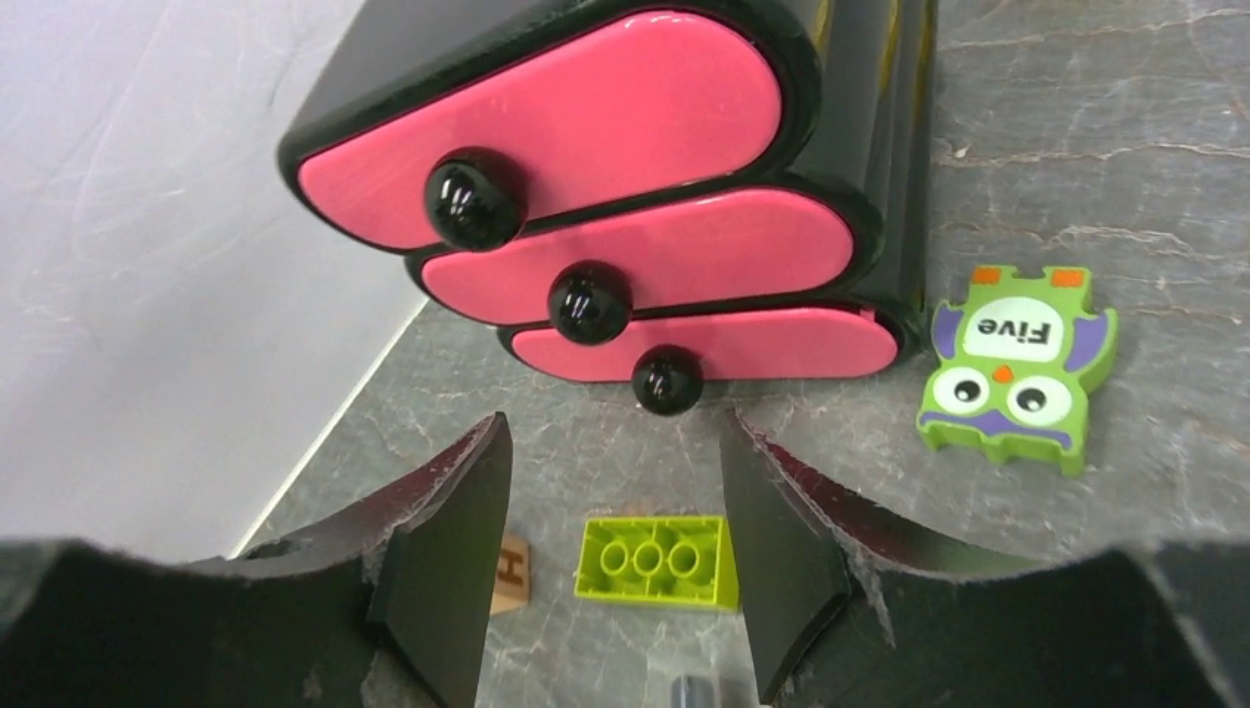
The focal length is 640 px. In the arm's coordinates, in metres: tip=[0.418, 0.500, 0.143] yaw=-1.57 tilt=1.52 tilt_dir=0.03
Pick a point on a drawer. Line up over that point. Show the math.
Drawer: at (748, 242)
Spot straight below the gripper: (793, 572)
Offset right in the image ~ 0.030 m, ignoring height (the point only appears left of the landing spot because of the viewpoint)
Offset up in the image ~ 0.069 m
Image right, in the arm's axes = (cos(yaw), sin(yaw)) = (cos(-1.57), sin(-1.57)) = (0.001, -1.000)
Image up, in the arm's axes = (-sin(yaw), cos(yaw)) = (1.000, 0.001)
Move = offset right * image right + offset up * image up = 0.030 * (0.001, -1.000) + 0.069 * (1.000, 0.001) = (0.069, -0.030) m
Target = tip + move = (0.418, 0.500) + (0.069, -0.030) = (0.487, 0.470) m
Length of the move = sqrt(0.069**2 + (-0.030)**2) = 0.075 m
Lined up before the move (within 0.02 m)? 0.075 >= 0.02, so no
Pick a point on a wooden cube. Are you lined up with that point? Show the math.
Wooden cube: at (509, 598)
Spot straight below the gripper: (793, 572)
Offset right in the image ~ -0.132 m
Offset up in the image ~ 0.007 m, ignoring height (the point only appears below the landing spot because of the viewpoint)
Image right, in the arm's axes = (cos(yaw), sin(yaw)) = (cos(-1.57), sin(-1.57)) = (0.001, -1.000)
Image up, in the arm's axes = (-sin(yaw), cos(yaw)) = (1.000, 0.001)
Move = offset right * image right + offset up * image up = -0.132 * (0.001, -1.000) + 0.007 * (1.000, 0.001) = (0.007, 0.132) m
Target = tip + move = (0.418, 0.500) + (0.007, 0.132) = (0.425, 0.632) m
Length of the move = sqrt(0.007**2 + 0.132**2) = 0.132 m
Lined up (within 0.02 m)? 0.132 >= 0.02, so no
